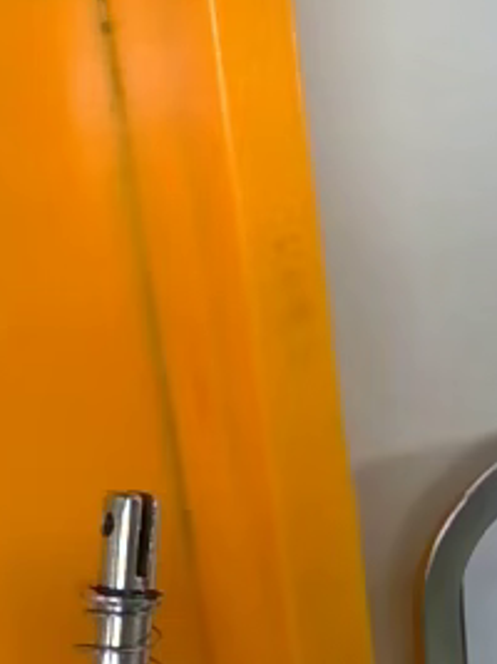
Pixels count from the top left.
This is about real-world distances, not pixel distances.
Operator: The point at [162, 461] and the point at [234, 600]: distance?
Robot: Approximately 1.6 in
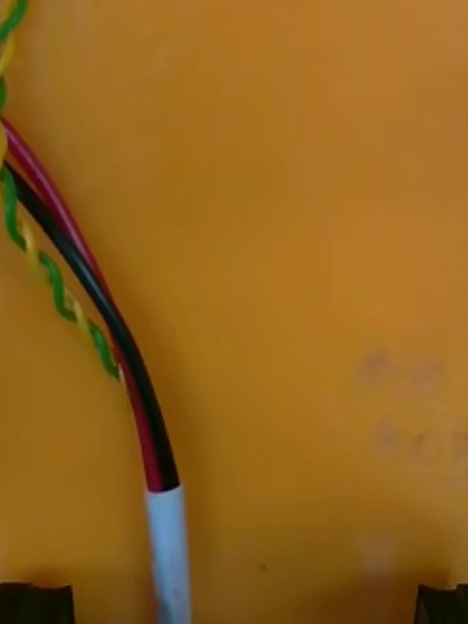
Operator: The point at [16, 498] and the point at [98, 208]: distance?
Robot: Approximately 1.6 in
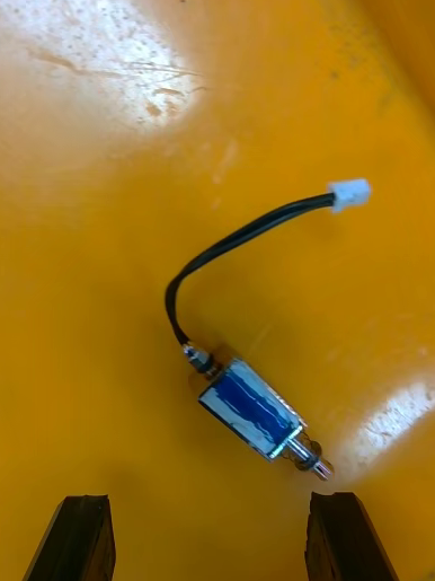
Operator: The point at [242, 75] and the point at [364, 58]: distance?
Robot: Approximately 1.3 in
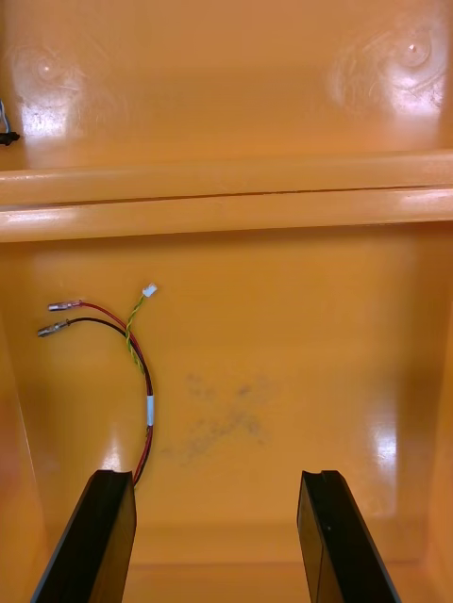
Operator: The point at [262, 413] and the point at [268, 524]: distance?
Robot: Approximately 3.9 in
